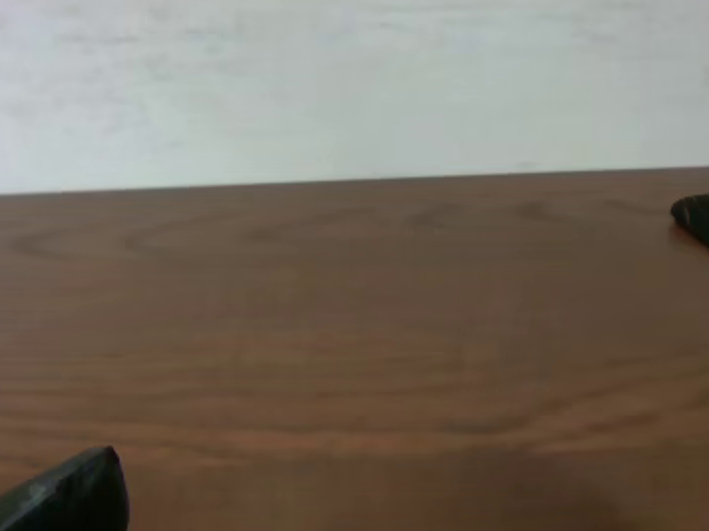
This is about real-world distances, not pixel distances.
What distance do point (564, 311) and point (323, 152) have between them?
0.285m

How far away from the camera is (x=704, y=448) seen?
0.302 meters

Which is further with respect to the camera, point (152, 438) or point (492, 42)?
point (492, 42)

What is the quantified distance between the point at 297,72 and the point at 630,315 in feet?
1.127

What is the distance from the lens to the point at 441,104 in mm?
569

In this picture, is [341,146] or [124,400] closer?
[124,400]

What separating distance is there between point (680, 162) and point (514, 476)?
1.342 feet

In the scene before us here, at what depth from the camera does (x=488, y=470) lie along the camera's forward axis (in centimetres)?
30.8

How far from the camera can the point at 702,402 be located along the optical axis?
32.8 centimetres

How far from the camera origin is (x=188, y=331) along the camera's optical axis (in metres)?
0.435

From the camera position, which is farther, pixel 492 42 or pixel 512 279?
pixel 492 42

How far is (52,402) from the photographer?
0.388m

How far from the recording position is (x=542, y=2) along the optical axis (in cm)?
51.9

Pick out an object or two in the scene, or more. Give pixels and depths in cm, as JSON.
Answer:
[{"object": "white wall", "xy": [403, 26], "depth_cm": 54.0}]

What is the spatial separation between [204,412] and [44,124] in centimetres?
37.4

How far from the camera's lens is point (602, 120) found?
563 millimetres

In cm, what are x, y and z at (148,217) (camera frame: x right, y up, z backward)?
(-17.8, 4.2, -59.4)

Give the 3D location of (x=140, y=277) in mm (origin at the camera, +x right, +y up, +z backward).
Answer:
(-156, -9, -504)
